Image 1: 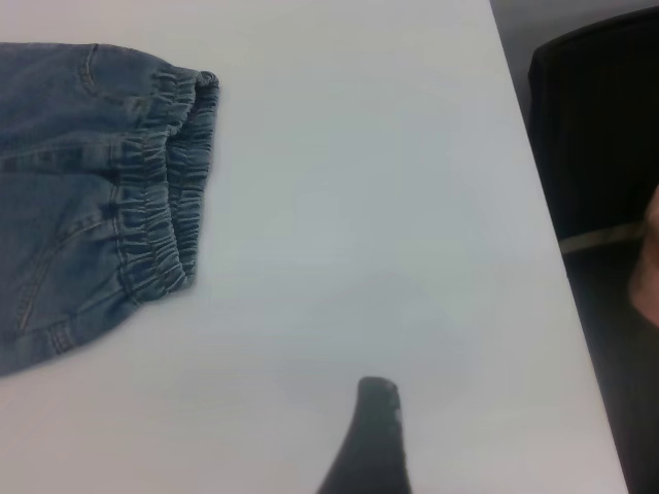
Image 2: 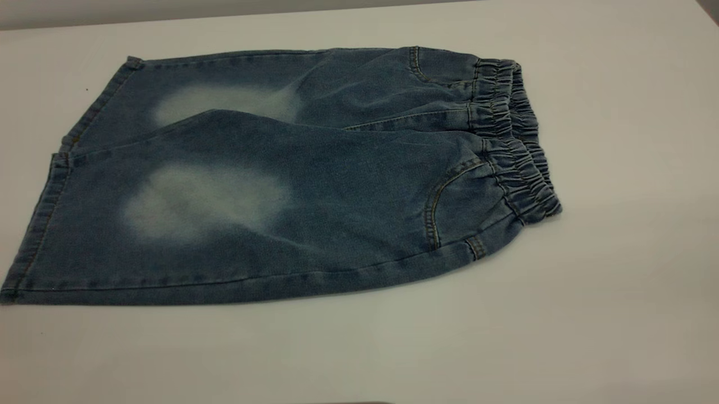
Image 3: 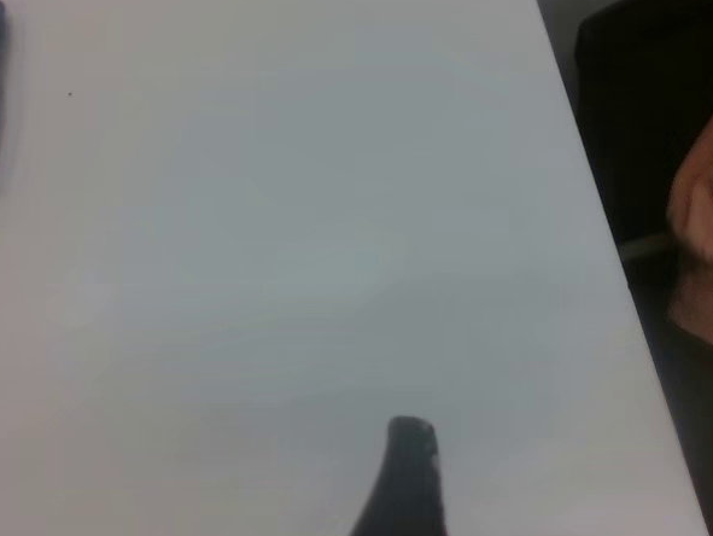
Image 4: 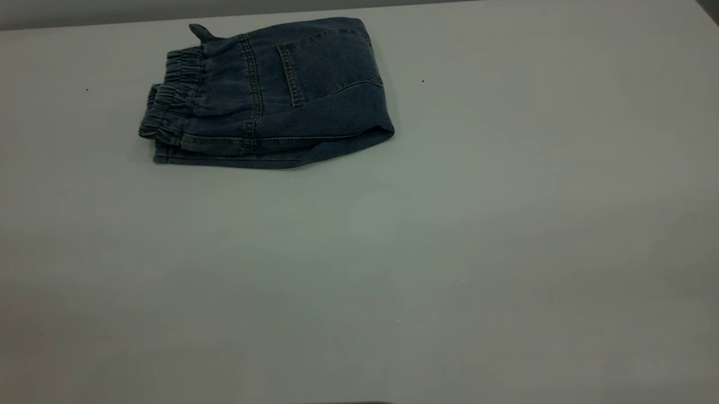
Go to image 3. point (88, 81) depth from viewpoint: 59.6 cm
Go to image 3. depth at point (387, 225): 50.7 cm
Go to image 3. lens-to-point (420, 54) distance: 59.3 cm
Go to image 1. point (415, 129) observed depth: 55.1 cm
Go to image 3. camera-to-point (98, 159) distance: 55.2 cm
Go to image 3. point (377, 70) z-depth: 58.7 cm
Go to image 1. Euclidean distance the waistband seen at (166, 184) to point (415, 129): 22.0 cm
